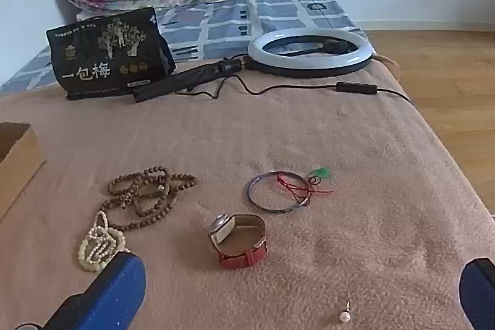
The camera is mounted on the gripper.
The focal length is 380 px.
If a label said the black snack bag @ <102, 56> is longer than the watch, would the label be inaccurate?
no

Centered and lined up on top of the watch, would the black snack bag @ <102, 56> extend past both ends of it?
yes

Which half of the frame is the worse place to drop a tool that must not touch the black snack bag @ <102, 56>, right or left?
left

